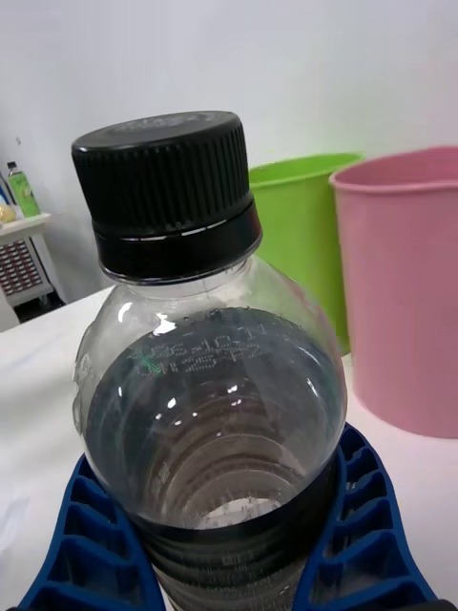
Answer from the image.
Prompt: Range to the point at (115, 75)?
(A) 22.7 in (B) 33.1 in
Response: B

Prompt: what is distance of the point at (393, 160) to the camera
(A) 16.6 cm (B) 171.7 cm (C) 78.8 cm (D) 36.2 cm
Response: D

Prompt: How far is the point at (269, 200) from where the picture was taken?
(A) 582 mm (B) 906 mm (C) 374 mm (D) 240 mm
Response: C

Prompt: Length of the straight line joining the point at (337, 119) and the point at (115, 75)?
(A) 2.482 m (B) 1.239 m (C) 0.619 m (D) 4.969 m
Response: C

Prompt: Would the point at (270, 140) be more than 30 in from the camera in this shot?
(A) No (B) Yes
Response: A

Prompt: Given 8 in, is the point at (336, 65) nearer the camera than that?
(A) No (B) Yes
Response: A

